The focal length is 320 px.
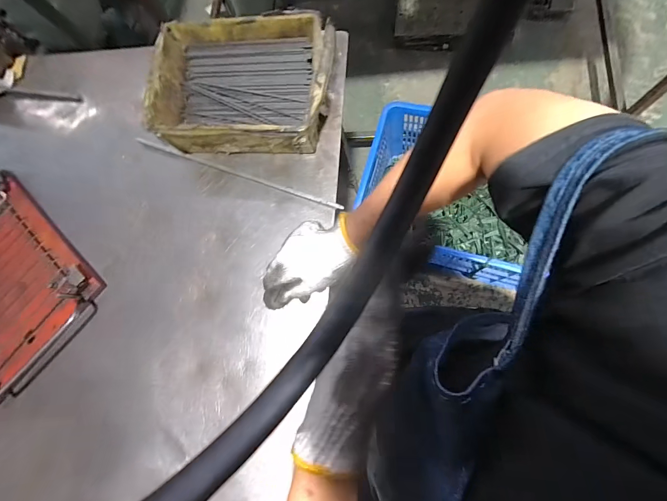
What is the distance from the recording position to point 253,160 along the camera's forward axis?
48.2 cm

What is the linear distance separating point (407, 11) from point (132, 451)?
154.0 centimetres

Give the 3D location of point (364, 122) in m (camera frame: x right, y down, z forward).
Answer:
(0.122, -0.503, 1.240)

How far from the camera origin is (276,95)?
18.64 inches

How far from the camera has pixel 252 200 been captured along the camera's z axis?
18.57 inches

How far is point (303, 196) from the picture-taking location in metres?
0.461

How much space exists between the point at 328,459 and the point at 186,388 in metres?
0.325

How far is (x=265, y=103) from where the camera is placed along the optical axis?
0.473m

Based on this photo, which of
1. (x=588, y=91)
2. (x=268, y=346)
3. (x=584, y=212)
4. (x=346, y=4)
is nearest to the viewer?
(x=584, y=212)

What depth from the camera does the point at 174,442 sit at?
0.427 meters

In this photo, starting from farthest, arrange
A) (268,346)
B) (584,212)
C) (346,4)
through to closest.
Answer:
1. (346,4)
2. (268,346)
3. (584,212)

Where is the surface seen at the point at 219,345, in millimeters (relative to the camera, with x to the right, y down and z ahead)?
(-159, 133, 447)

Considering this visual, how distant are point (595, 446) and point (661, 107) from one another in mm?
1495

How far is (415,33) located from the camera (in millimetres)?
1220

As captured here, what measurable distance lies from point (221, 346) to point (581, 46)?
5.161 ft

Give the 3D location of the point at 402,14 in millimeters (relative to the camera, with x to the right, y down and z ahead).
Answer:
(270, -921, 1226)

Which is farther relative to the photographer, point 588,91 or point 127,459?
point 588,91

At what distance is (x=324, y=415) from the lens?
192mm

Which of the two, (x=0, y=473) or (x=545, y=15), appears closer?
(x=0, y=473)

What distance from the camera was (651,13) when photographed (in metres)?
1.124

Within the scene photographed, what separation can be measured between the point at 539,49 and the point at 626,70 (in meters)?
0.291

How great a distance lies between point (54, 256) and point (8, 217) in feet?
0.395

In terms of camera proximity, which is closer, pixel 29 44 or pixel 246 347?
pixel 246 347
